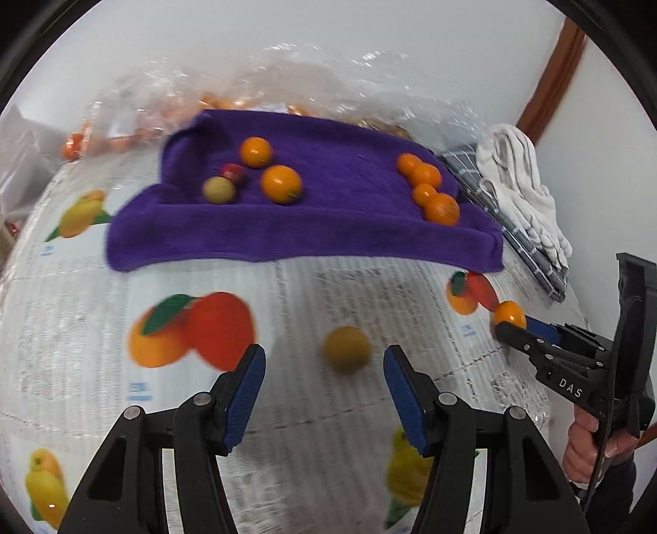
Quick one: depth of the point at 308,502? Reply in plain English.
The estimated depth of the point at 308,502 from the camera is 9.5 cm.
Distance of the point at 432,398 from the lens? Reply in plain English.
From the viewpoint of this photo, the point at 432,398 is 7.4 cm away.
The point at 199,386 is less than 25 cm from camera, true?
yes
Based on this photo, what's the distance between the point at 244,484 and the point at 346,101? Reply in plain English.
A string stretched from the point at 244,484 to the point at 346,101 would measure 43.2 cm.
Tell me the distance between the point at 199,386 and the point at 308,502. Reply in plain English.
The real-world distance between the point at 199,386 and the point at 308,502 is approximately 8.6 cm.
Is the point at 244,484 nearer the camera than the point at 415,235, or is it the reverse? Reply in plain English.
When the point at 244,484 and the point at 415,235 are compared by distance to the camera, the closer is the point at 244,484.
